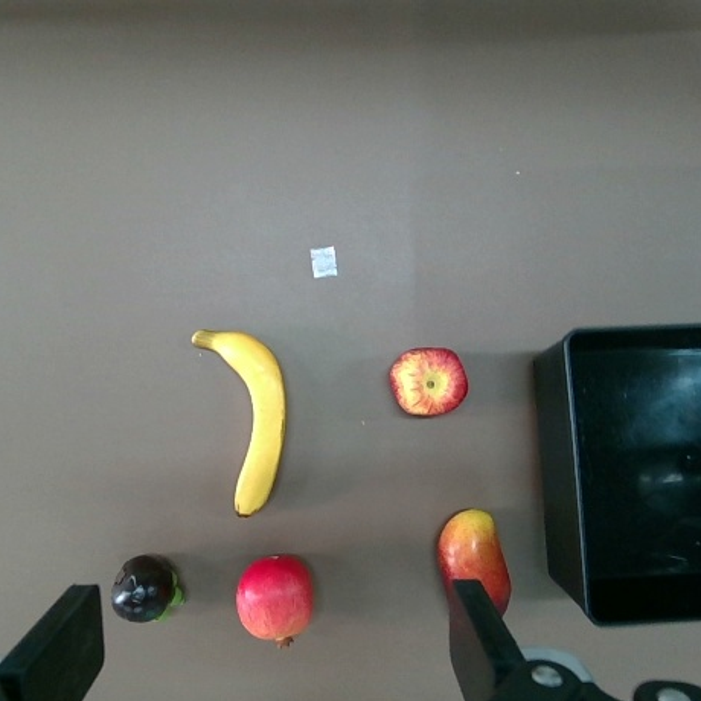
The banana located at (259, 421): nearer than 30 centimetres to the end effector's fingertips?
Answer:
No.
Under 20 centimetres from my fingertips to the pomegranate located at (276, 598)?
Answer:
No.
What is the depth gap between the gripper fingertips and the mango located at (476, 558), along the approach direction only? A rough figure will do. Spell it out.
Answer:
Thirty-nine centimetres.
Homework: in the wrist camera image, how far above or below the gripper axis is the apple located at (428, 383)? A rough figure will do. Spell it out.
Answer:
Two centimetres up.
Do you need to move left to be aligned with the apple located at (428, 383)?
Answer:
No.
Looking at this frame, should the TCP go left to align with the mango located at (476, 558)?
Answer:
No.
What side-to-side motion aligns the claw with the box located at (558, 474)? A rough figure will do. Spell it out.
Answer:
Twenty-three centimetres to the right.
How far does the hand need to go straight ahead to be even with the apple located at (428, 383)? A rough figure will do. Spell it out.
Answer:
Thirty-nine centimetres.
